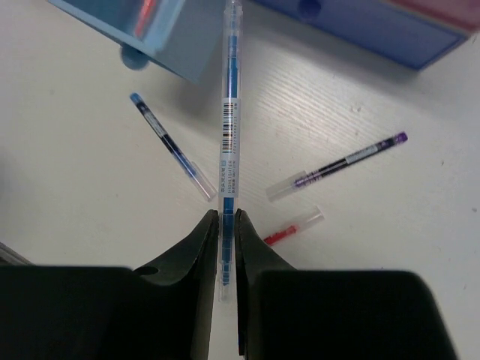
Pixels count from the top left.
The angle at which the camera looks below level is 79 degrees.
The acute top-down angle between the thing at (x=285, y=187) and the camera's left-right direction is 26 degrees.
